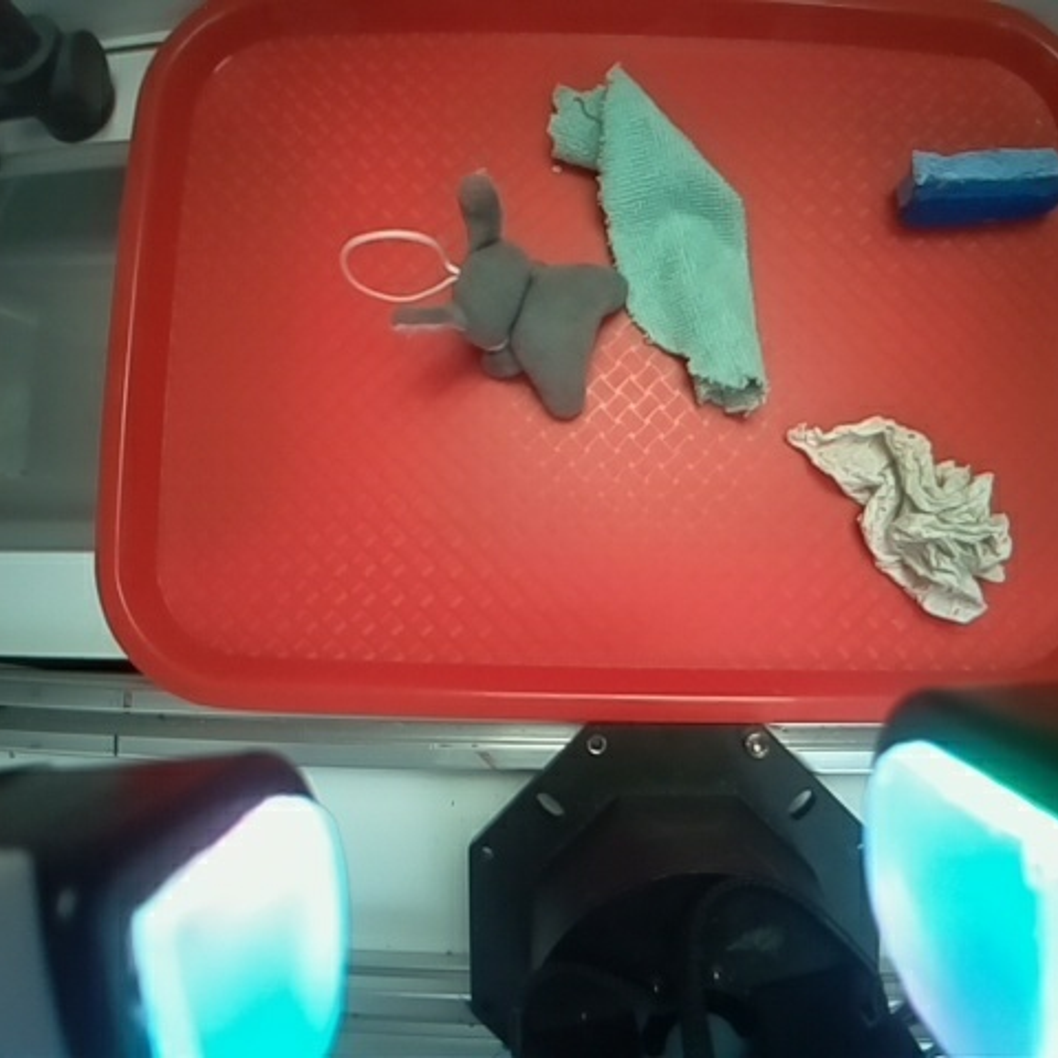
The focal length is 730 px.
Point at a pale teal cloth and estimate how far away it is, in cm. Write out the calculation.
Position in the image: (684, 232)
Opposite edges: (604, 82), (755, 408)
Apparent size = √((755 − 604)² + (408 − 82)²) = 359 px
True size ≈ 14.3 cm
Distance from the camera = focal length × true size ÷ apparent size = 730 × 14.3 ÷ 359 = 29.1 cm
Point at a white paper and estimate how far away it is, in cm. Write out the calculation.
Position in the image: (913, 510)
Opposite edges: (864, 537), (965, 466)
Apparent size = √((965 − 864)² + (537 − 466)²) = 123 px
True size ≈ 4.6 cm
Distance from the camera = focal length × true size ÷ apparent size = 730 × 4.6 ÷ 123 = 27.3 cm
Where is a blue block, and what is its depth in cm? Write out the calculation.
Position in the image: (981, 186)
Opposite edges: (980, 151), (984, 224)
Apparent size = √((984 − 980)² + (224 − 151)²) = 73 px
True size ≈ 3.0 cm
Distance from the camera = focal length × true size ÷ apparent size = 730 × 3.0 ÷ 73 = 30.0 cm
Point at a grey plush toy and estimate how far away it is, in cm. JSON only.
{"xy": [519, 307], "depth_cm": 26.9}
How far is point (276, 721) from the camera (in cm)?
29.3
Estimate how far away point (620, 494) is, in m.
0.292
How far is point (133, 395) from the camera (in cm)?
28.3
